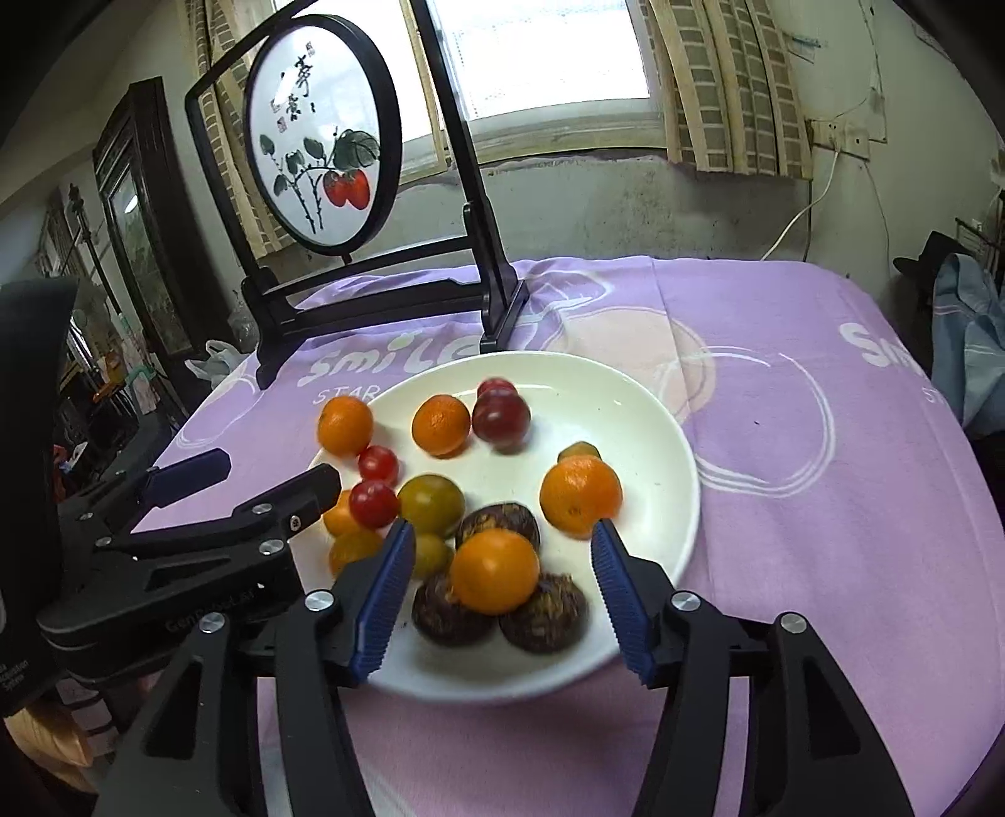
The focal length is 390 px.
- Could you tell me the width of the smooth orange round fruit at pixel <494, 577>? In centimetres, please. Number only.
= 3.7
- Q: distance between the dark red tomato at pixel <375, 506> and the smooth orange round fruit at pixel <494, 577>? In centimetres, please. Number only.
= 8.3
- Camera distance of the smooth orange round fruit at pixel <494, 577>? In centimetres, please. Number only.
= 15.0
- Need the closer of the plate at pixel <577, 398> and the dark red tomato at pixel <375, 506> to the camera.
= dark red tomato
